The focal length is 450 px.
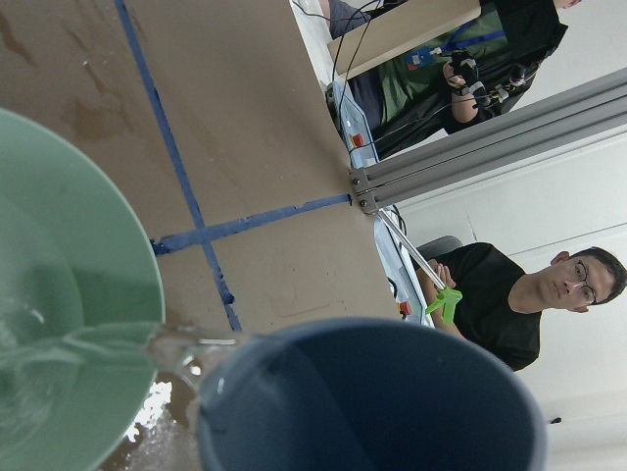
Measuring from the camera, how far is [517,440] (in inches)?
4.52

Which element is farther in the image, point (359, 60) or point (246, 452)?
point (359, 60)

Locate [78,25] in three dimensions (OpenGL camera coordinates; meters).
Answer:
(-0.133, 0.117, -0.254)

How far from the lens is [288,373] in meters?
0.136

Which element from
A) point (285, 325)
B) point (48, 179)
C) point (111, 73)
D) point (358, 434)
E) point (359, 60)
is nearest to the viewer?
point (358, 434)

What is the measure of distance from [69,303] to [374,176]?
49.7 centimetres

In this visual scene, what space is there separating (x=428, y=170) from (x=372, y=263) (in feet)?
0.480

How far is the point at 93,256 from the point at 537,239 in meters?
2.524

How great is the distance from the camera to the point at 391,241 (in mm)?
1085

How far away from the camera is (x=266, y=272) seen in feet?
1.171

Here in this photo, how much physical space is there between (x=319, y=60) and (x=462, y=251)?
0.831 meters

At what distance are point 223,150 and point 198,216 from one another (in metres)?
0.079

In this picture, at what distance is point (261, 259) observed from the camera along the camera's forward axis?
0.356 metres

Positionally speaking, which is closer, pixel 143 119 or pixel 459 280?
pixel 143 119

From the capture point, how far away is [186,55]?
35.1cm

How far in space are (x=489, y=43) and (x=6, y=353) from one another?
65.60 inches

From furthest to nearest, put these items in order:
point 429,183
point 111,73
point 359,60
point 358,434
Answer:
point 359,60
point 429,183
point 111,73
point 358,434

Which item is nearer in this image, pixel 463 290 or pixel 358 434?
pixel 358 434

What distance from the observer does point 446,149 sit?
1.946 feet

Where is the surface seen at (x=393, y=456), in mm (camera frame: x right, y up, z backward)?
(24, -67, -137)

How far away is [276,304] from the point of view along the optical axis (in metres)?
0.356

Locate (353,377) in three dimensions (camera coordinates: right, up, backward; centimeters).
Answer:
(1.2, -4.4, -13.9)

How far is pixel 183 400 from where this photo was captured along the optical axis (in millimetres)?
237
